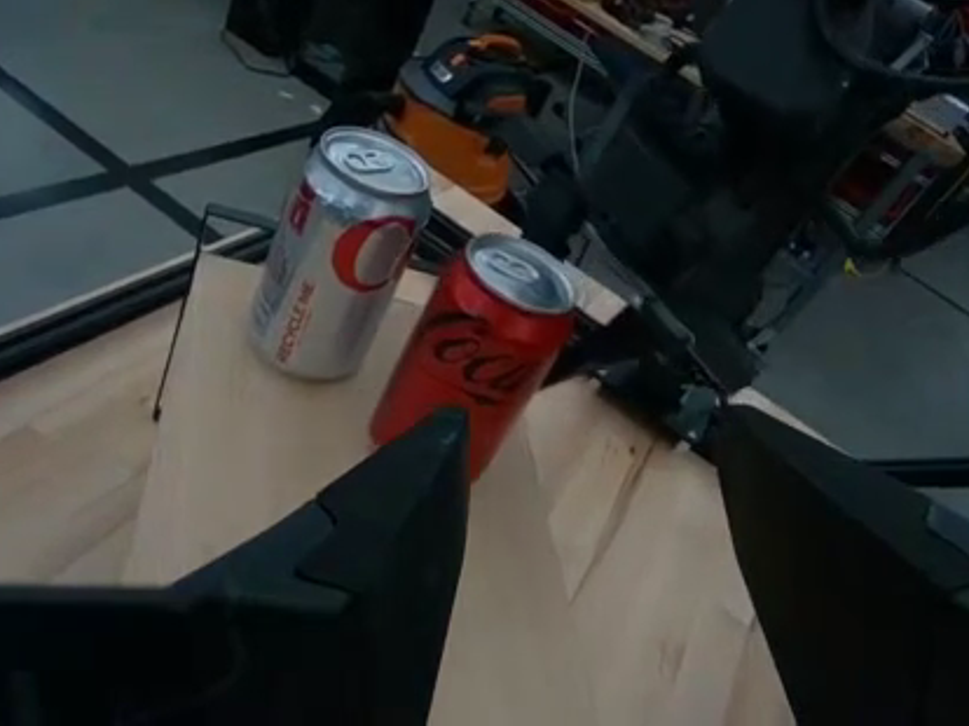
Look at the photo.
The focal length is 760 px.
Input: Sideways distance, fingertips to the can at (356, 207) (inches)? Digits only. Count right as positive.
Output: -3.5
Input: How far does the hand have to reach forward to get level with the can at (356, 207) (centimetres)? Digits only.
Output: 23.8
